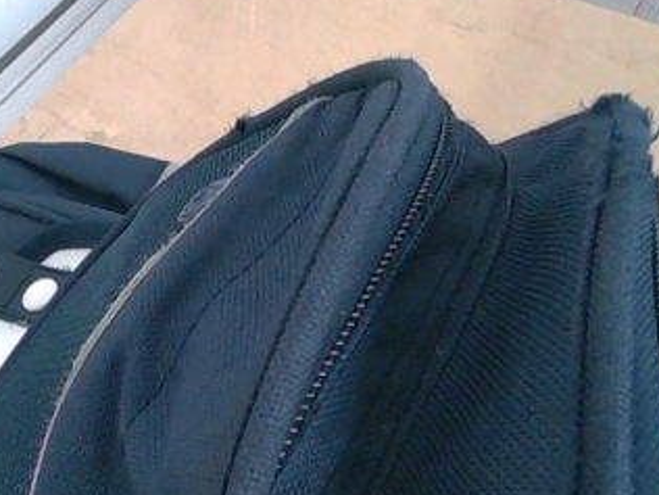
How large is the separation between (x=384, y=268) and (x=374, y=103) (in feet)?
0.081

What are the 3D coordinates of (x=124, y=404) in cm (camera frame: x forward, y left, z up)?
(12.3, 3.2, -2.4)

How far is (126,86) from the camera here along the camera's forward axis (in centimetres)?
49.7

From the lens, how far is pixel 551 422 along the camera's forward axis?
101 millimetres

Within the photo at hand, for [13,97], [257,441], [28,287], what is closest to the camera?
[257,441]

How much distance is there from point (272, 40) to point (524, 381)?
465mm

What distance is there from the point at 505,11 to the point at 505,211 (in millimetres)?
500

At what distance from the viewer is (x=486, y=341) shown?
11.2 centimetres

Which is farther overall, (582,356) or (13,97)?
(13,97)

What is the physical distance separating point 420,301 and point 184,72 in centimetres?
42.6

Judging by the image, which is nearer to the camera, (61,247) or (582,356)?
(582,356)

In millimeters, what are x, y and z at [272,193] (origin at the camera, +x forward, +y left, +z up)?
(122, 9, 8)

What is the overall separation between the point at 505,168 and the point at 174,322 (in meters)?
0.055

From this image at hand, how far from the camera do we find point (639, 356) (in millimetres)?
104

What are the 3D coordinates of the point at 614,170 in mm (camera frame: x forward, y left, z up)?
(117, -38, 10)

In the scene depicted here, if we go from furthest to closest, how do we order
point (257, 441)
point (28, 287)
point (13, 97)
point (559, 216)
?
point (13, 97) > point (28, 287) > point (559, 216) > point (257, 441)

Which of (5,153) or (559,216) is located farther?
(5,153)

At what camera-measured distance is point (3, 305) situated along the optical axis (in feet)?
0.970

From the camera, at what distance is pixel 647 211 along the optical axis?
0.112m

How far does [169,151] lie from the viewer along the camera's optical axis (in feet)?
1.533

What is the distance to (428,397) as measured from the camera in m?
0.112

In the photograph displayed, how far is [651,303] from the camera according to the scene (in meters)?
0.108

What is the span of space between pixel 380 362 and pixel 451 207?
25 mm
